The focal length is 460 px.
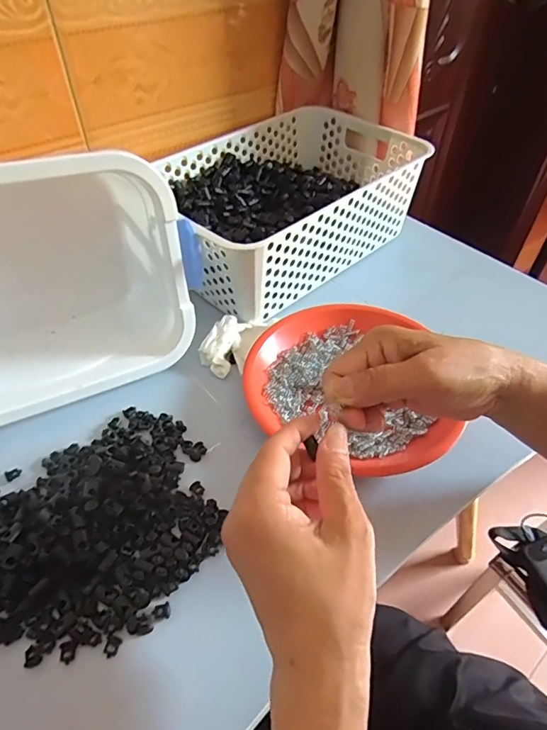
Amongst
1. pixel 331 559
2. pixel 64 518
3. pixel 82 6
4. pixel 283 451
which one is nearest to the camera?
pixel 331 559

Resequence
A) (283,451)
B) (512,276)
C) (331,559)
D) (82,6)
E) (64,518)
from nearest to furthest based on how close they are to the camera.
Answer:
(331,559) < (283,451) < (64,518) < (82,6) < (512,276)

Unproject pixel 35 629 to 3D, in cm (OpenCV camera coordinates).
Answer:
(-14.8, 16.5, 28.7)

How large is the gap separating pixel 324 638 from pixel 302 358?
0.879 feet

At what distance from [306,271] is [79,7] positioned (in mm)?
311

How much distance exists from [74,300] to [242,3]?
363mm

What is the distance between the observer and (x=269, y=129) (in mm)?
586

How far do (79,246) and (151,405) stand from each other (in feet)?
0.618

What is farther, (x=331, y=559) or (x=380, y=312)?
(x=380, y=312)

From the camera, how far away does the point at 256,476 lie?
9.52 inches

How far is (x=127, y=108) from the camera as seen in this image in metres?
0.481

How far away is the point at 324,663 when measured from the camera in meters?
0.206

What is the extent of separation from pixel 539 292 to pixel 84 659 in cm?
55.6

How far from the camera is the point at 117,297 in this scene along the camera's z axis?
1.642 ft

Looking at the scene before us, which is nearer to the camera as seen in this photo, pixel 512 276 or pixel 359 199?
pixel 359 199

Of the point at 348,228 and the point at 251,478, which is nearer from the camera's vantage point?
the point at 251,478

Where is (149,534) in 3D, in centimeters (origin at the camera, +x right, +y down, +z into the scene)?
(-8.9, 12.1, 33.0)

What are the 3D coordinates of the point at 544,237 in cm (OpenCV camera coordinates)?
(96.5, -45.6, 163.7)

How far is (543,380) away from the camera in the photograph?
284 mm

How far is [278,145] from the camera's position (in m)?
0.608

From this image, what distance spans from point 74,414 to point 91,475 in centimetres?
8.9

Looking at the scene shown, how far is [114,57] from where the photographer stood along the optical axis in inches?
17.58

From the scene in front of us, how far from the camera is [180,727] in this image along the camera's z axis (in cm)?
25.8
